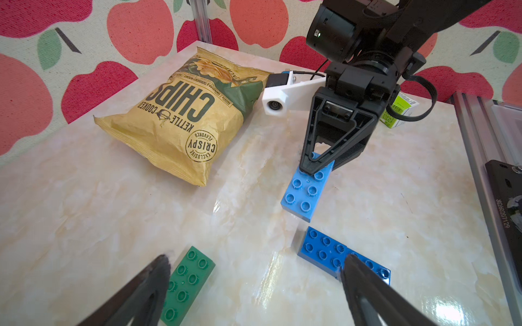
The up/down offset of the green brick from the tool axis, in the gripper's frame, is one hundred nine millimetres down.
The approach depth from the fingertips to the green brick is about fifty-six millimetres.
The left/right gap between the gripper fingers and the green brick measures seventy-six millimetres left.
